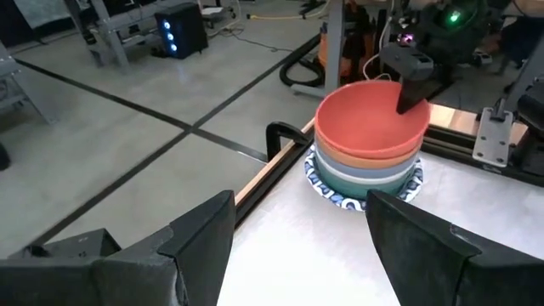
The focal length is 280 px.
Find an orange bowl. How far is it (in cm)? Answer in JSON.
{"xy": [361, 127], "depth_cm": 42.6}
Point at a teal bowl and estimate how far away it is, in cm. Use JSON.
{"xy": [354, 190], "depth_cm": 40.1}
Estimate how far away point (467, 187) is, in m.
0.462
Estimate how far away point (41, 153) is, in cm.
177.1
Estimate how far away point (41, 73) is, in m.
2.767
